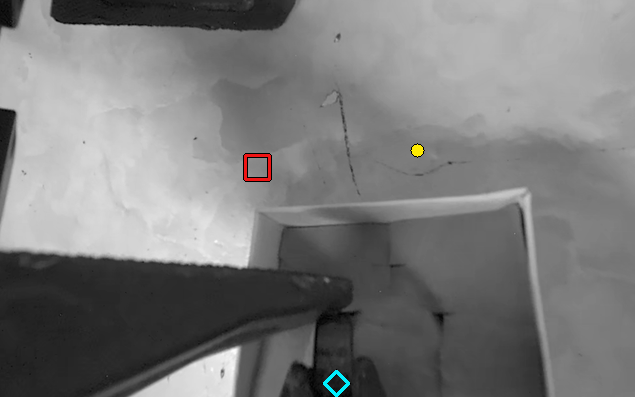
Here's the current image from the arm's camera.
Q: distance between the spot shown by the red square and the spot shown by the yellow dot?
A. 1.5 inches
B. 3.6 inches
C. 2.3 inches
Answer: C
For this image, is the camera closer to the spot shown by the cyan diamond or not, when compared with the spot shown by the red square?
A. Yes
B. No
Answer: A
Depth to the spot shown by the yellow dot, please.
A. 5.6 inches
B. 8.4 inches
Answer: A
